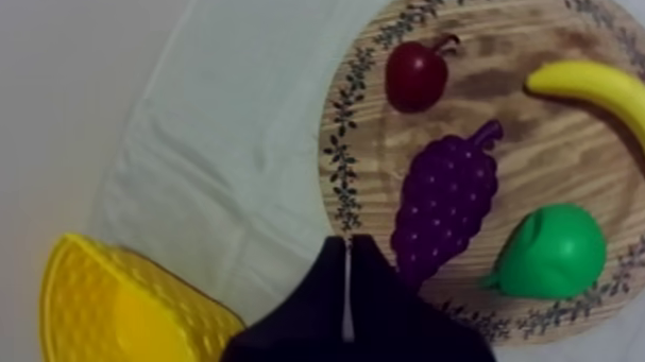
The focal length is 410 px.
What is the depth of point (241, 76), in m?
0.412
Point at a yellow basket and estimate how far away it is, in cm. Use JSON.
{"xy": [122, 313], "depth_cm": 43.0}
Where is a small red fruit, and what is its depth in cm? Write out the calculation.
Location: (417, 68)
Opposite edges: (388, 60), (446, 79)
Span in the image = sqrt((446 - 388)^2 + (79 - 60)^2) = 61 px
Actual span ≈ 4.8 cm
Depth = focal length * actual span / span in the image = 410 * 4.8 / 61 = 32.3 cm
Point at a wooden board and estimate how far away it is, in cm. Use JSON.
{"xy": [531, 18], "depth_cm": 31.2}
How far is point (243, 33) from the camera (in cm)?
41.8
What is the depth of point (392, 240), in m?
0.306
